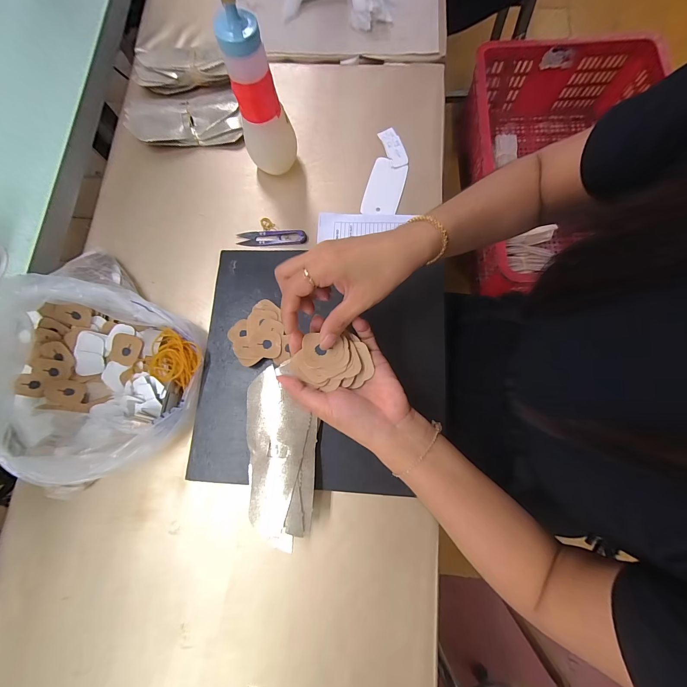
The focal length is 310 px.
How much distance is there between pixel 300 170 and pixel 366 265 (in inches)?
12.48

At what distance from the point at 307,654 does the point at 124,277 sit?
0.513 meters

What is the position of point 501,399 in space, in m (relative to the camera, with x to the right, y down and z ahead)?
(0.198, 0.069, 0.389)

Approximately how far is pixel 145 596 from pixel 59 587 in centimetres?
10.2

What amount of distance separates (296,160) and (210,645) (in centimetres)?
64.1

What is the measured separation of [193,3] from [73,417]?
2.316ft

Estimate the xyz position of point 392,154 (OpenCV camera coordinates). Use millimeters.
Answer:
(75, -292, 483)

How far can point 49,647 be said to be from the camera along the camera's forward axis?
353mm

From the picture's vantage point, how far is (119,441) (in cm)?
36.7

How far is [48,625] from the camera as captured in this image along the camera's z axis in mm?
357

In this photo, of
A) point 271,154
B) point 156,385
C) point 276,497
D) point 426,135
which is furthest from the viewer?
point 426,135

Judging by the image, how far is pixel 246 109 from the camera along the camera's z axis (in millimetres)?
376

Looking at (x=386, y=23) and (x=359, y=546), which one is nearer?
(x=359, y=546)

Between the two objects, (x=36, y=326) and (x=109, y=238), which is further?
(x=109, y=238)

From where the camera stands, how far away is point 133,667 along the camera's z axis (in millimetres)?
345

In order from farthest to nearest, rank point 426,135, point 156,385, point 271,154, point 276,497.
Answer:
point 426,135 → point 271,154 → point 156,385 → point 276,497

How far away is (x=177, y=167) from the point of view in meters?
0.489

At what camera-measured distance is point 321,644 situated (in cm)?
34.9

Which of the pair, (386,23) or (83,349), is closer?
(83,349)

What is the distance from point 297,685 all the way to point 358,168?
2.179ft

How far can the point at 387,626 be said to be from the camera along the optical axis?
13.90 inches

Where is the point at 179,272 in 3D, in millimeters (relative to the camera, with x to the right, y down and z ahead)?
(-238, -103, 454)

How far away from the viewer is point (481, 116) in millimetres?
683
